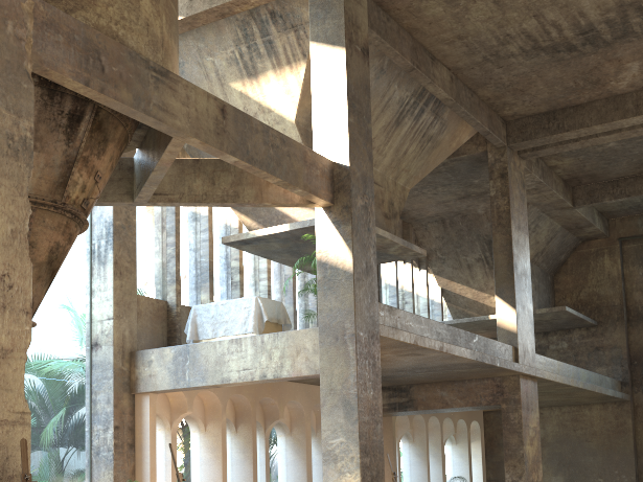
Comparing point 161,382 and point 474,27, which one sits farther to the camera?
point 474,27

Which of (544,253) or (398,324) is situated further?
(544,253)

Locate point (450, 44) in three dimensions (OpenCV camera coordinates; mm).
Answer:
(2280, -3429, 16880)

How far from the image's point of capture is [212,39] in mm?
16042

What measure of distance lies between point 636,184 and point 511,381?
7831 mm

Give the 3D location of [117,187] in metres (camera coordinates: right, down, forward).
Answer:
(-2.84, -0.72, 13.07)

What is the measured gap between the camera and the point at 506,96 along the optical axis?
62.7 feet

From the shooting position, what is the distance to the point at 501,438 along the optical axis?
92.5 ft

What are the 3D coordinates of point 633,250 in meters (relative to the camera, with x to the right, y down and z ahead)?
(9.36, 0.30, 27.71)

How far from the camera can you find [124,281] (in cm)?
1567

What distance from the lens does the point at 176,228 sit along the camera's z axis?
1692cm

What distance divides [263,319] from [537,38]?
6.97 m

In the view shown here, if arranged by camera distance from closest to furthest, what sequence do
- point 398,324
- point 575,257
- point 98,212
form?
1. point 398,324
2. point 98,212
3. point 575,257

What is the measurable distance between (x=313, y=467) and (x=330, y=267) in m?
8.22

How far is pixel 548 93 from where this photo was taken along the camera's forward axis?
19009 millimetres

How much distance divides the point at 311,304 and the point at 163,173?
9.36 metres

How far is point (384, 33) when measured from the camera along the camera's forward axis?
612 inches

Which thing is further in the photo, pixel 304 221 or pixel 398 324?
pixel 304 221

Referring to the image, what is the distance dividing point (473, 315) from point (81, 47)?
1937cm

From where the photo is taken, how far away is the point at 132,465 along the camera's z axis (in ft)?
49.2

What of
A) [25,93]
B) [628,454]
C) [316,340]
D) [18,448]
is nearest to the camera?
[18,448]

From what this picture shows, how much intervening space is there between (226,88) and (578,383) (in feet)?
37.5

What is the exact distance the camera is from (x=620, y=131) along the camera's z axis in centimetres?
1967
